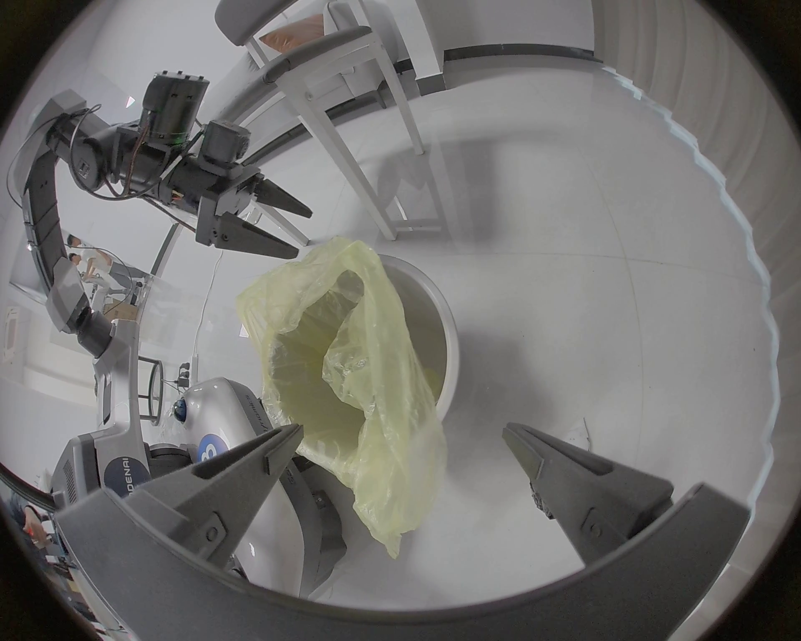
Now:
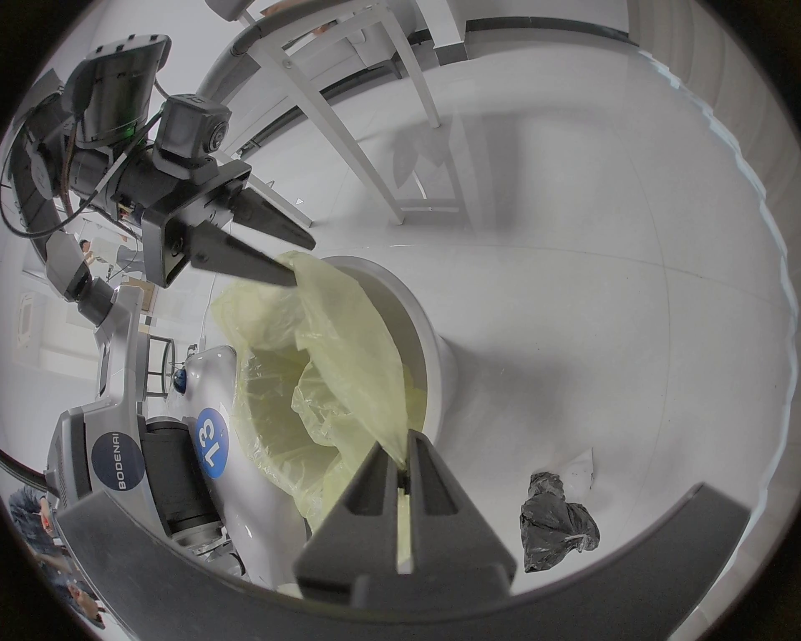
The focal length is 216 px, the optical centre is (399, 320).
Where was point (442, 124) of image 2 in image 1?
[426, 151]
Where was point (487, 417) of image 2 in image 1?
[485, 402]
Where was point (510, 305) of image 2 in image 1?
[495, 302]
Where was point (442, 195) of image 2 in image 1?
[426, 215]
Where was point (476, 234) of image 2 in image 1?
[460, 246]
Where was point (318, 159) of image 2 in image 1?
[308, 184]
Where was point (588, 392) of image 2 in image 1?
[571, 369]
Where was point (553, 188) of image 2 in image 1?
[523, 203]
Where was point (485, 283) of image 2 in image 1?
[471, 286]
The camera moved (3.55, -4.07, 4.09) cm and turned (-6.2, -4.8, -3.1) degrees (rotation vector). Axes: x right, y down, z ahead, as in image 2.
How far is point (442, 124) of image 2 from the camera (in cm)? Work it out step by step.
Same point in image 1: (426, 151)
Lens distortion: too large to triangulate
Depth by eye ≈ 49.8 cm
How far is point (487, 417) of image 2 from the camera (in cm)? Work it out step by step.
Same point in image 1: (485, 402)
Lens distortion: too large to triangulate
Depth by eye ≈ 31.5 cm
